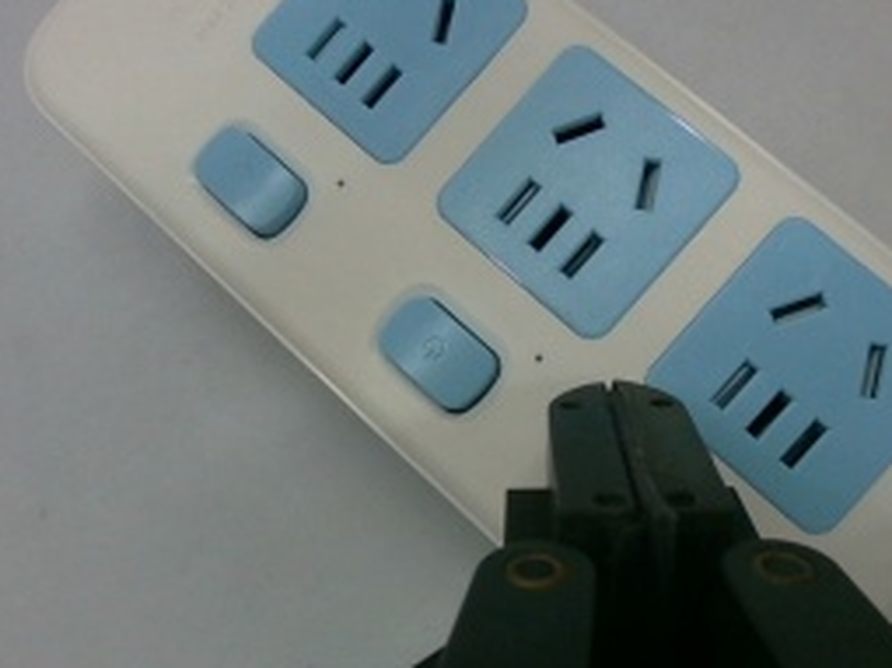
I need the width of the blue switch located at (246, 176). No need to be exact.

About 0.01 meters

